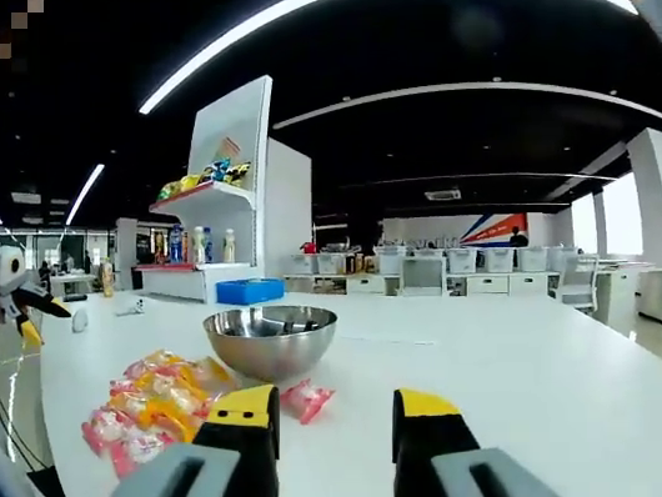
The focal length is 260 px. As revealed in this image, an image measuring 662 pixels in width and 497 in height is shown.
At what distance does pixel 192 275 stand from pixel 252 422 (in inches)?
45.27

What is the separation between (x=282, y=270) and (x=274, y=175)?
1.213 metres

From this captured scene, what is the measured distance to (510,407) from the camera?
204 mm

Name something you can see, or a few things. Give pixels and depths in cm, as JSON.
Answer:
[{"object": "steel bowl", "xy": [270, 340], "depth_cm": 27.9}]

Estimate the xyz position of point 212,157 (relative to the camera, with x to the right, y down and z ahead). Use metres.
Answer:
(-0.767, -0.595, 1.524)

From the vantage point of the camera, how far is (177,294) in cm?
112.5

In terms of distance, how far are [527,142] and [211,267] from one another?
4.349m

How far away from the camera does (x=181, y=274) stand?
1096 millimetres

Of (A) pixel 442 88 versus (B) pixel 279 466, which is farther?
(A) pixel 442 88

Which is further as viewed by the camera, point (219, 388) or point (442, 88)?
point (442, 88)

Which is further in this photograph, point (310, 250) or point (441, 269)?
point (310, 250)

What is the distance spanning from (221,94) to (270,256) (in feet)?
6.760

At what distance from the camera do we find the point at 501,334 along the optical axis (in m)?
0.466

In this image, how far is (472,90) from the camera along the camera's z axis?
7.480 feet

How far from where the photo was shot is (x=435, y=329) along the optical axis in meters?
0.571

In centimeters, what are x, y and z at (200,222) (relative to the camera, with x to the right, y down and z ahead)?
(-78.2, -16.1, 144.1)

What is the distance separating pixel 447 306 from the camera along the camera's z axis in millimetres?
814

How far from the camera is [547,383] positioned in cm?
22.4
